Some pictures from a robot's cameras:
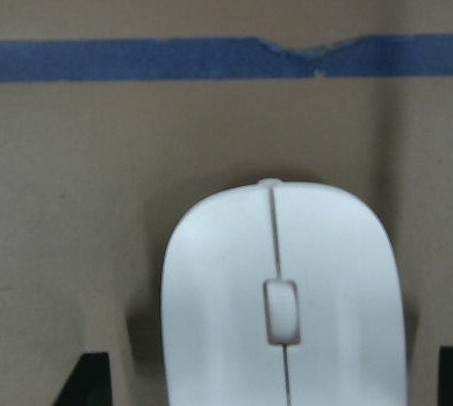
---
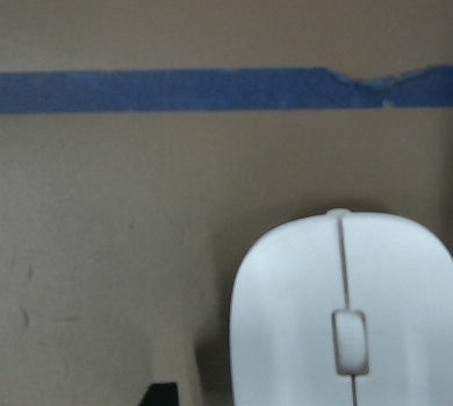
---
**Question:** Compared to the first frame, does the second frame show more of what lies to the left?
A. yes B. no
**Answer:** A.

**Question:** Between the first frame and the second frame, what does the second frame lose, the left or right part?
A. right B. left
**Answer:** A.

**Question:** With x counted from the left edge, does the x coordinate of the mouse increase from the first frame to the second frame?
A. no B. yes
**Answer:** B.

